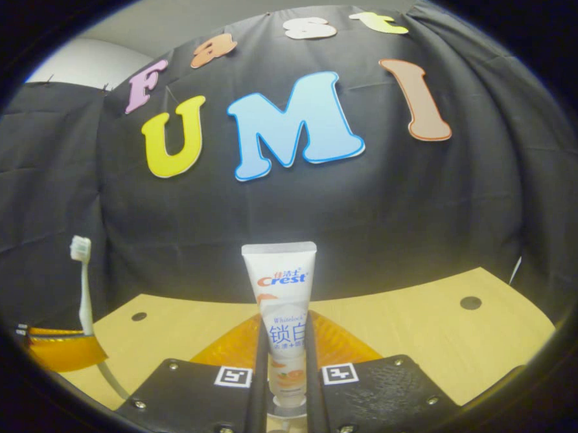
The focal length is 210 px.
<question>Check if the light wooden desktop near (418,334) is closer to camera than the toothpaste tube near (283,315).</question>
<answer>no</answer>
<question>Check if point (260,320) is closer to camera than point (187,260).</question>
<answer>yes</answer>
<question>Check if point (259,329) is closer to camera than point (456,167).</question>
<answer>yes</answer>
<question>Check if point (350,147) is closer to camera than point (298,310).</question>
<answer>no</answer>
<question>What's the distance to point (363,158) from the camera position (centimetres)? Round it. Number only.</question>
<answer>46</answer>
